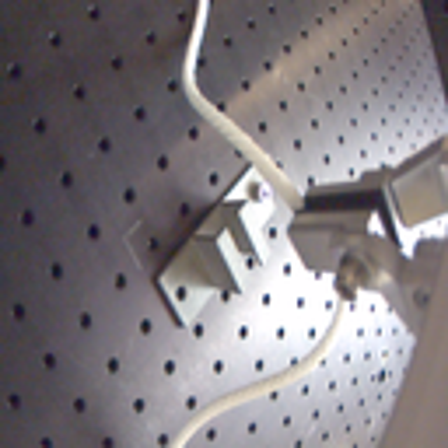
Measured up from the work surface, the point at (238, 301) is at 0.0 centimetres.
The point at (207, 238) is 1.9 centimetres above the work surface.
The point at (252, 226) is 2.8 centimetres above the work surface.
